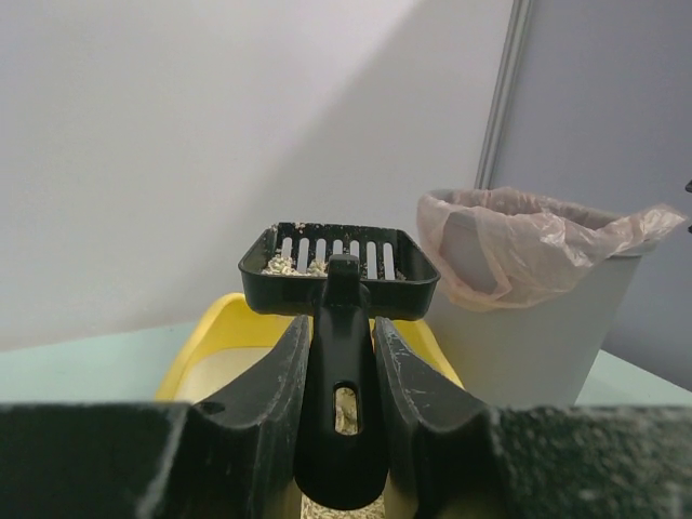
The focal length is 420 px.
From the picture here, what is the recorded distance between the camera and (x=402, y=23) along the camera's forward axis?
0.75 meters

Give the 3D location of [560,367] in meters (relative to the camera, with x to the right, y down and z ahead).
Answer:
(0.214, 0.106, 0.426)

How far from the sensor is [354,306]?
15.8cm

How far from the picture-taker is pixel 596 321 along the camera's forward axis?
413 millimetres

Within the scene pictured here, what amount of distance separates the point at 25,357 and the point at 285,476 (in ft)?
2.05

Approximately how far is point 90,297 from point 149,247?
10.8cm

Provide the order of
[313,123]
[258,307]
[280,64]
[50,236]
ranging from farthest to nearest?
[313,123], [280,64], [50,236], [258,307]

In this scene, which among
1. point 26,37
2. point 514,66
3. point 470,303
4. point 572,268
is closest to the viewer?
point 572,268

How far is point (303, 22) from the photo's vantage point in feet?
2.12

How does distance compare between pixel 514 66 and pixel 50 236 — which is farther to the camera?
pixel 514 66

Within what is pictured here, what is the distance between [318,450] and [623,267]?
393mm

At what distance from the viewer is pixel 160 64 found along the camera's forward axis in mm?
554

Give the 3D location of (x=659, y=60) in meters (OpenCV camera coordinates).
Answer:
(0.531, -0.349, 0.720)

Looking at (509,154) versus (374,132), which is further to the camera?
(509,154)

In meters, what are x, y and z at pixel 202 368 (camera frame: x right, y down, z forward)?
(-0.156, 0.111, 0.446)

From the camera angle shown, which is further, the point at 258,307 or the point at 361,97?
the point at 361,97

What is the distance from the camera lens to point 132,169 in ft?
1.89

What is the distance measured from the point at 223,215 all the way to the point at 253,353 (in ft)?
0.91

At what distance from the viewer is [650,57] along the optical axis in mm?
729

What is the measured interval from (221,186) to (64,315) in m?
0.29

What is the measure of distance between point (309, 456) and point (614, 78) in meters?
0.93

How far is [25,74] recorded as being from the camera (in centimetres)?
48.1

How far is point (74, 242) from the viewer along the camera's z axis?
1.857 ft
